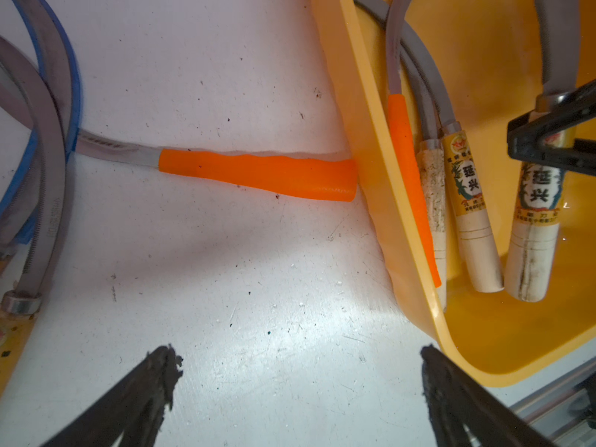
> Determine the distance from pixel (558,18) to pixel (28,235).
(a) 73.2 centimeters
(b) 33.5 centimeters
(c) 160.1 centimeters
(b)
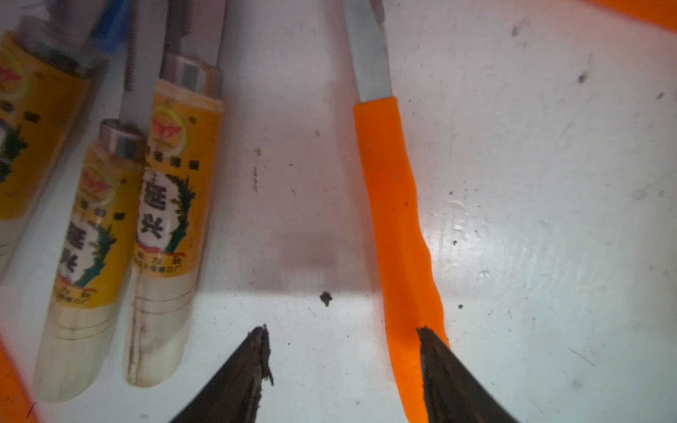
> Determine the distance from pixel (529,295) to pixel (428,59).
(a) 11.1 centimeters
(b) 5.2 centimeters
(a)
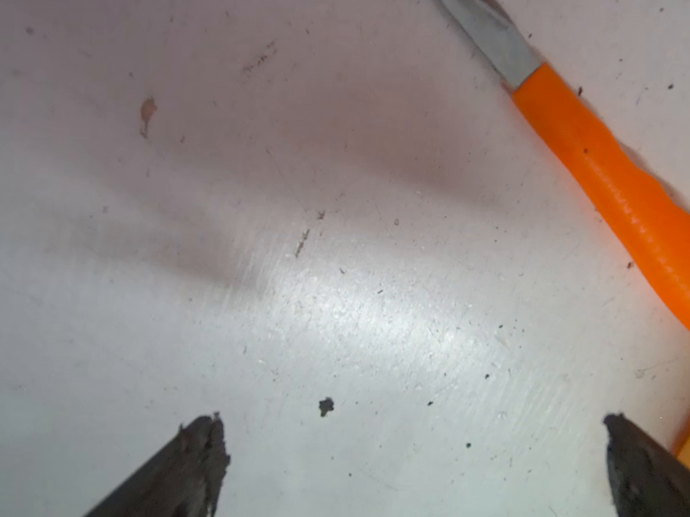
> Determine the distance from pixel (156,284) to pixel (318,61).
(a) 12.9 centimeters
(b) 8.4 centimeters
(b)
